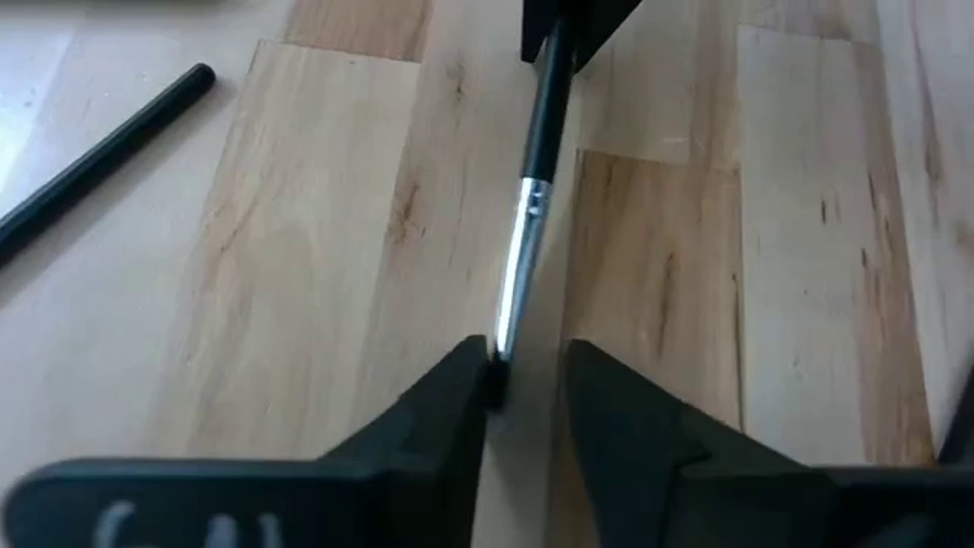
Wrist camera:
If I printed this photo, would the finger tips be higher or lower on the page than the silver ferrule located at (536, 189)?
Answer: Lower
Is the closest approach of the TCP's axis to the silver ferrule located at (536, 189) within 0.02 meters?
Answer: No
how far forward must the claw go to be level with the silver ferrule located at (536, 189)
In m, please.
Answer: ~0.010 meters
